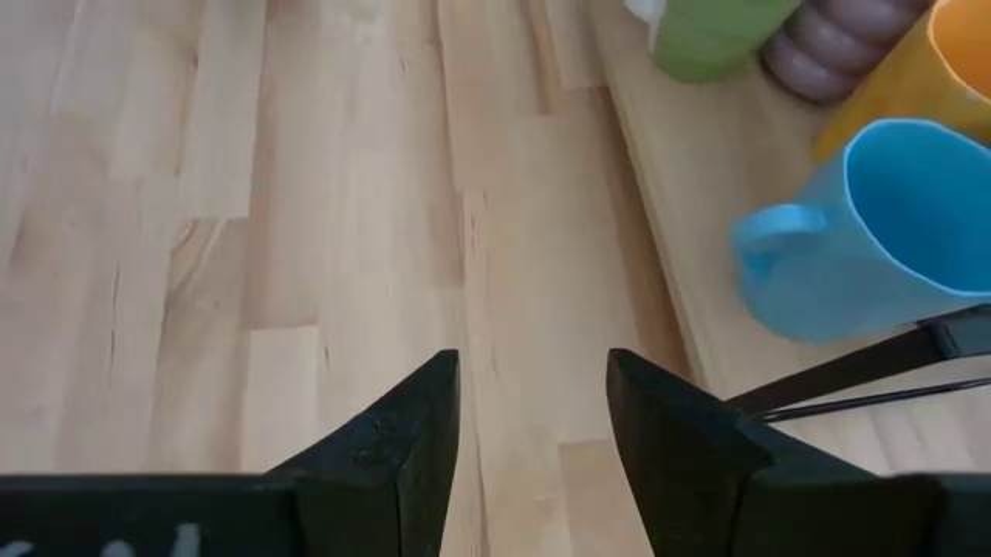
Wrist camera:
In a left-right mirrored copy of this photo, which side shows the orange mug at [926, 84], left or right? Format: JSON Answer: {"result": "left"}
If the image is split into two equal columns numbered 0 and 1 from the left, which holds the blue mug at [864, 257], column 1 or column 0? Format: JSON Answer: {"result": "column 1"}
